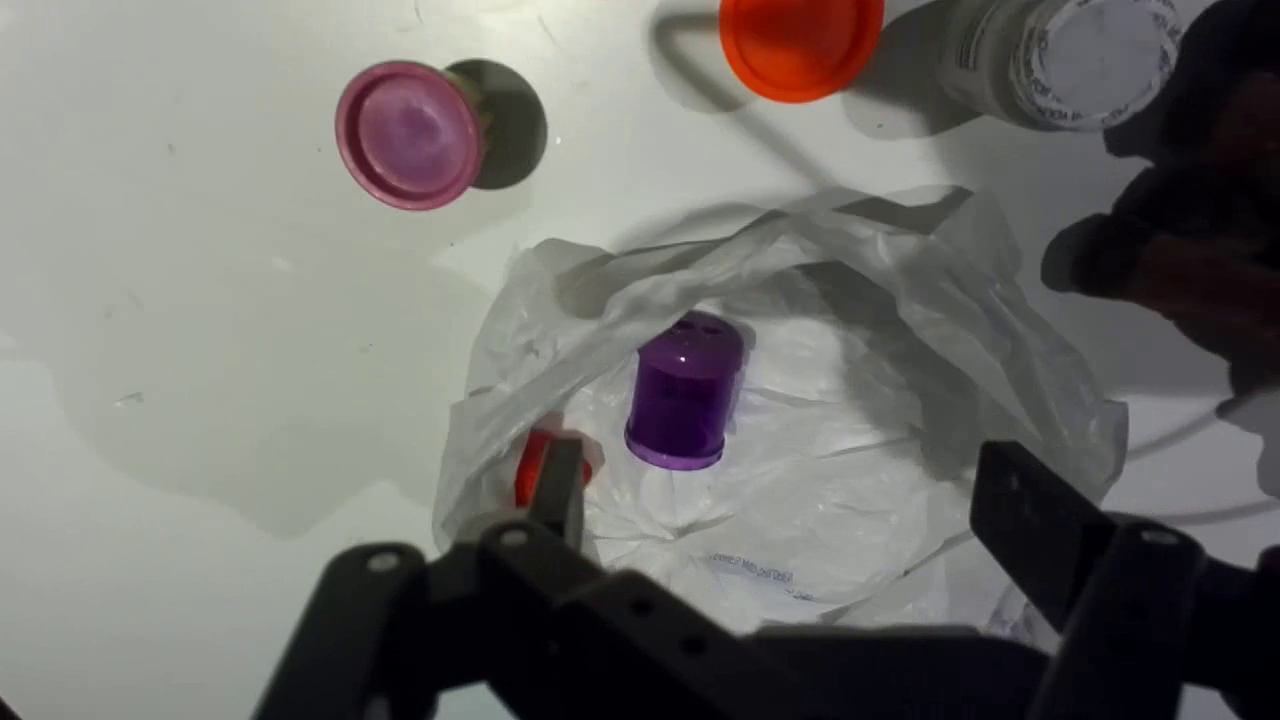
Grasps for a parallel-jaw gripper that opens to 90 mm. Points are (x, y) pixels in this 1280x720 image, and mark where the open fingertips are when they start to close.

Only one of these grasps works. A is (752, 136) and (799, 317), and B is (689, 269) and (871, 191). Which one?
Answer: A

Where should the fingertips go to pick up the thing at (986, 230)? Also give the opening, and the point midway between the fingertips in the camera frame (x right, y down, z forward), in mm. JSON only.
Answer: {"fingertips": [[709, 199], [729, 309]], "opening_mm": 44, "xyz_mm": [29, -41, 279]}

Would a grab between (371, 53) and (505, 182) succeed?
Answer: Yes

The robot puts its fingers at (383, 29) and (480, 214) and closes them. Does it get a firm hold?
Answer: Yes

